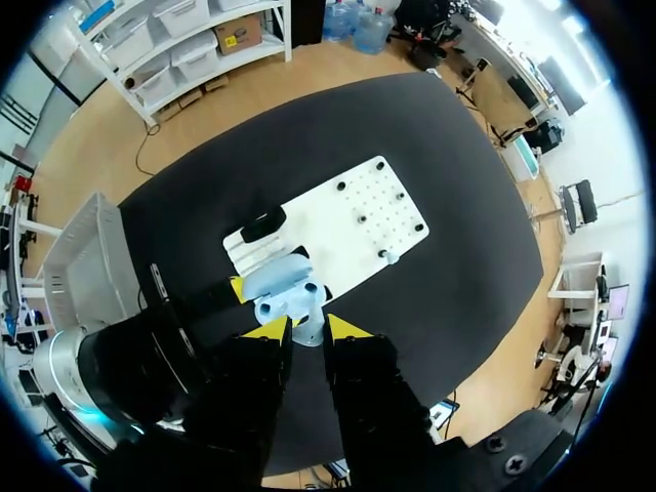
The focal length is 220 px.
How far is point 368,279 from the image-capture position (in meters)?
0.320

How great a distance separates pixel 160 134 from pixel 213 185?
137.4 cm

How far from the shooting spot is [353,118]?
1.177 feet

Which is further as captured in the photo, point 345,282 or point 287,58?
point 287,58

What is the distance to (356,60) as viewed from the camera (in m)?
1.272

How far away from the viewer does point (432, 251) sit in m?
0.333

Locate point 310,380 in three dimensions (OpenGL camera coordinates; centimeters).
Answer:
(-0.9, -22.5, -29.2)

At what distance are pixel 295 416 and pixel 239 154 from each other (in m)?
0.465

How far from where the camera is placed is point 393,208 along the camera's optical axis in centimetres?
33.2

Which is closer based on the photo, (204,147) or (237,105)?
(204,147)

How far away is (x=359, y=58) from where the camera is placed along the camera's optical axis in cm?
127.8

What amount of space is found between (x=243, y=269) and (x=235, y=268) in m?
0.017

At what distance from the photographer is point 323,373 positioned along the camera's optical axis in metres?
0.295

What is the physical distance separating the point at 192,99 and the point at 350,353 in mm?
1717

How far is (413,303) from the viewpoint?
0.320 m

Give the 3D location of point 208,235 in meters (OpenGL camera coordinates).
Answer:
(-0.169, 0.006, -0.314)

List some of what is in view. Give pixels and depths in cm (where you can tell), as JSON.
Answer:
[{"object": "small light blue earbud", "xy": [309, 333]}, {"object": "case", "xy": [278, 279], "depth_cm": 13.5}]
